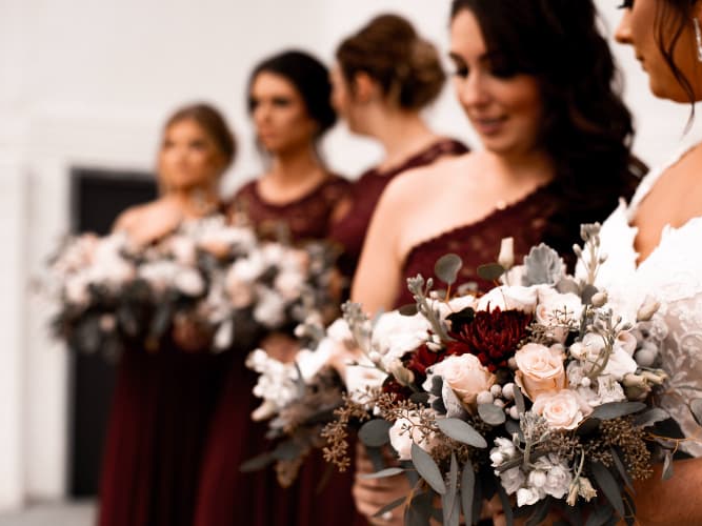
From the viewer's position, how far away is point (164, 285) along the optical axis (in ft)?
11.6

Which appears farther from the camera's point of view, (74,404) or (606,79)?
(74,404)

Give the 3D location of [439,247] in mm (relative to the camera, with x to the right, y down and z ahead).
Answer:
(175, -30, 1934)

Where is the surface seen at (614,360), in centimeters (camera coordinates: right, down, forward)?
(34, 13, 126)

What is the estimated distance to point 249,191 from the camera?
12.3 feet

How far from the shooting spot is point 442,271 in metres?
1.42

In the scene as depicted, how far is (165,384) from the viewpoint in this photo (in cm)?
391

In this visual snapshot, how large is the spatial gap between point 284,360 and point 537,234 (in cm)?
141

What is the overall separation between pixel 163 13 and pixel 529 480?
19.1 feet

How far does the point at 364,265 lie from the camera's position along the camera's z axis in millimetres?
2106

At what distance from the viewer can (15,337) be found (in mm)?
5851

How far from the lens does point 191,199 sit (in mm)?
4190

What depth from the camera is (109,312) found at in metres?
3.79

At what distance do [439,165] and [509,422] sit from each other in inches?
40.0

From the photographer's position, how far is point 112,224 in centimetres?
632

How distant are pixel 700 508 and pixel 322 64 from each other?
2.69 meters

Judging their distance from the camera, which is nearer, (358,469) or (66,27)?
(358,469)

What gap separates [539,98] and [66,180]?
4.67m

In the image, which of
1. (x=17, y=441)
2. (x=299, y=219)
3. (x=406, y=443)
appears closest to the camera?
(x=406, y=443)

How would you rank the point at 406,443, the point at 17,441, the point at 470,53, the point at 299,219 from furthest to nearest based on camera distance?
the point at 17,441
the point at 299,219
the point at 470,53
the point at 406,443

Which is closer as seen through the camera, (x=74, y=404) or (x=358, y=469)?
(x=358, y=469)

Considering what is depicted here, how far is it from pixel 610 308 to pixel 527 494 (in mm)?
273

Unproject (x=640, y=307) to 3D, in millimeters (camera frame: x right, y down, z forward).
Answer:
(401, 62, 1354)
